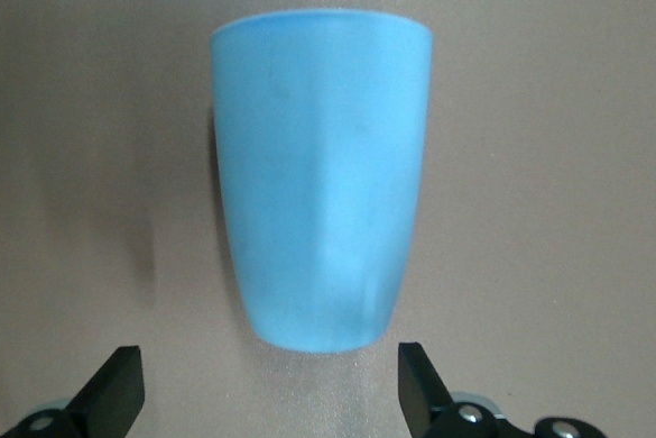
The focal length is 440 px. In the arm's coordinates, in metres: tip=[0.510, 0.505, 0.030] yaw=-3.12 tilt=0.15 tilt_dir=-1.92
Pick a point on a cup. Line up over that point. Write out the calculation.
Cup: at (321, 90)
Where the gripper would land: (271, 334)
Error right in the image ~ 0.017 m
Error up in the image ~ 0.091 m
Image right, in the arm's axes = (cos(yaw), sin(yaw)) = (cos(-3.12), sin(-3.12)) = (-1.000, -0.022)
Image up, in the arm's axes = (-sin(yaw), cos(yaw)) = (0.022, -1.000)
Move = error right * image right + error up * image up = 0.017 * (-1.000, -0.022) + 0.091 * (0.022, -1.000) = (-0.015, -0.091) m
New position = tip + move = (0.510, 0.505) + (-0.015, -0.091) = (0.495, 0.414) m
Length of the move = sqrt((-0.015)**2 + (-0.091)**2) = 0.092 m
Lined up before moving (within 0.02 m)? 0.092 >= 0.02, so no
